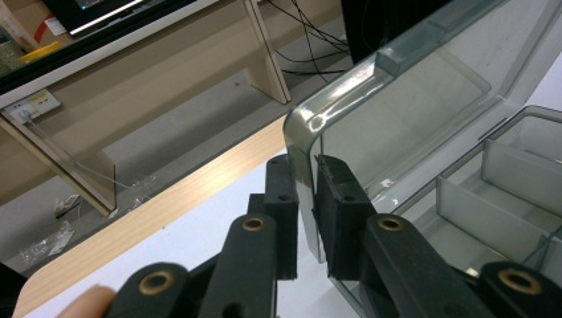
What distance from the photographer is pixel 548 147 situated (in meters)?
0.208

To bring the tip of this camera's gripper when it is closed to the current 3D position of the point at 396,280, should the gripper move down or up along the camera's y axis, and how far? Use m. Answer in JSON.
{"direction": "down", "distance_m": 0.017}

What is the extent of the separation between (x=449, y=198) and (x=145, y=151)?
6.875 ft

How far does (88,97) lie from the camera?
1317 mm

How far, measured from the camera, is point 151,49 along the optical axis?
1.359 metres

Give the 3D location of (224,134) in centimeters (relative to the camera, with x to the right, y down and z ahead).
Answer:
(-34.3, -15.2, 180.1)

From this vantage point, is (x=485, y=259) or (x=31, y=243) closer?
(x=485, y=259)

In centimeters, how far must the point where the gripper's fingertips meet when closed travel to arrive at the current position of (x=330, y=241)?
3.6

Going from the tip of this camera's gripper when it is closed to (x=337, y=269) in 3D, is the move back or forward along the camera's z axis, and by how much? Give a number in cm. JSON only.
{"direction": "back", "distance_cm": 3.2}

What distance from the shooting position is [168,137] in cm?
204.9

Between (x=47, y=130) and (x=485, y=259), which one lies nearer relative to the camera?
(x=485, y=259)

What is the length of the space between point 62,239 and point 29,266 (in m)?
0.177

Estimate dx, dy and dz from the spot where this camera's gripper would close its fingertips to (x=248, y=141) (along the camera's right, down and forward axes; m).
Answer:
(-0.057, -0.033, 0.317)

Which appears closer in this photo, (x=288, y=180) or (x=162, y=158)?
(x=288, y=180)

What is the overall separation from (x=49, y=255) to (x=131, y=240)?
154.7 cm

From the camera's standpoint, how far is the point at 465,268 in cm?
18.6

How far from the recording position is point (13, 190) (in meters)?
1.340

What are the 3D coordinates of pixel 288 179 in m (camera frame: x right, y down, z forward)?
(0.003, 0.007, 0.092)

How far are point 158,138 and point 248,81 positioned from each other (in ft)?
2.633

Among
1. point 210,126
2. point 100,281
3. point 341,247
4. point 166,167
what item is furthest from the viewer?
point 210,126

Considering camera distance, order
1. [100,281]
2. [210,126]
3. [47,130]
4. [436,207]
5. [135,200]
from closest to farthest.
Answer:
[436,207] < [100,281] < [47,130] < [135,200] < [210,126]

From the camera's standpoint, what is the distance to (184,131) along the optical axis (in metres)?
2.023

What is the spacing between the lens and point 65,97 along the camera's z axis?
1.274 m

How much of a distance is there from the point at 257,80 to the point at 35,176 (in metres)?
1.368

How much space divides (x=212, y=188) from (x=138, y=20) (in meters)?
1.017

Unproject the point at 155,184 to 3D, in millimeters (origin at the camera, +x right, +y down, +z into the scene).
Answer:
(-706, 149, 1636)

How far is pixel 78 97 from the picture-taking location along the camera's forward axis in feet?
4.262
